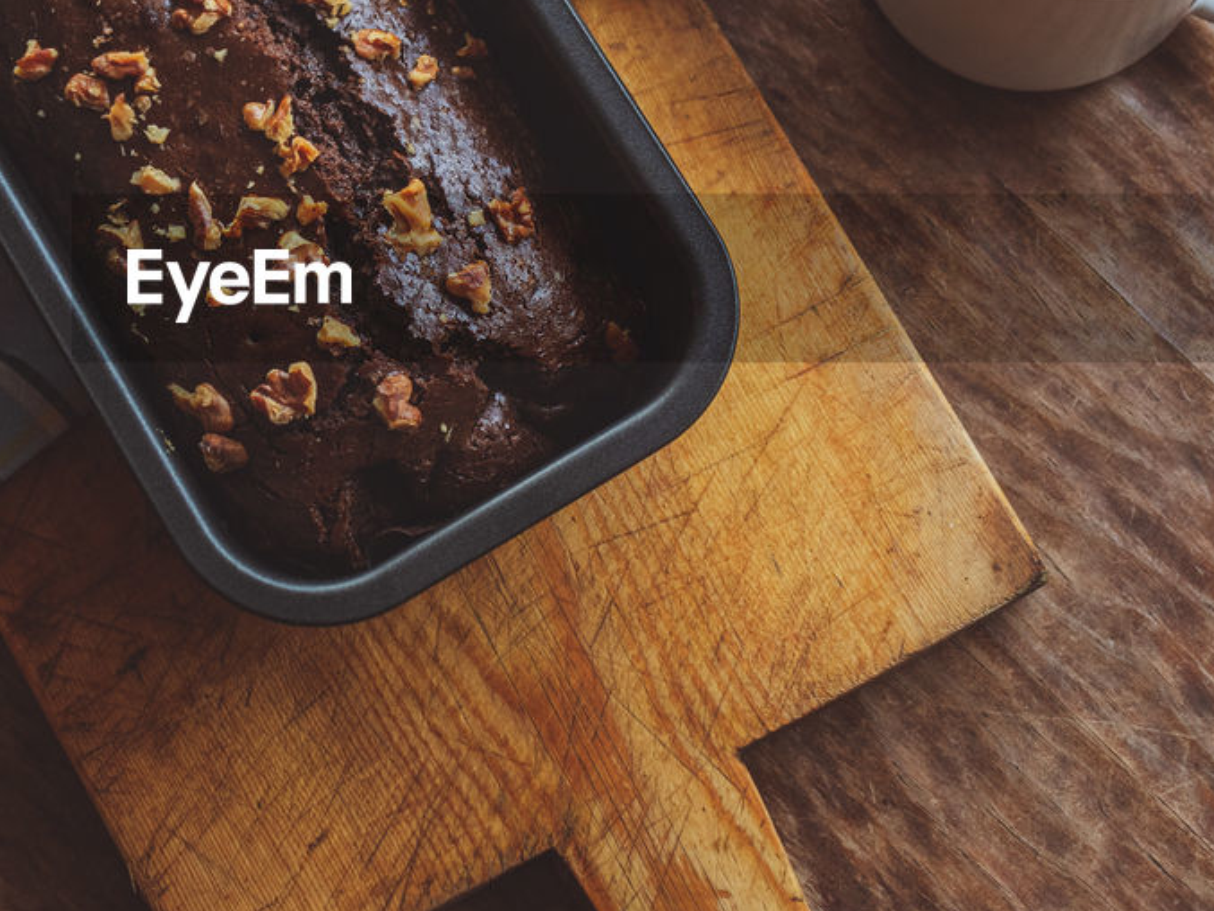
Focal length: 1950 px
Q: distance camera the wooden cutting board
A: Measured from the camera, the wooden cutting board is 40.5 cm away.
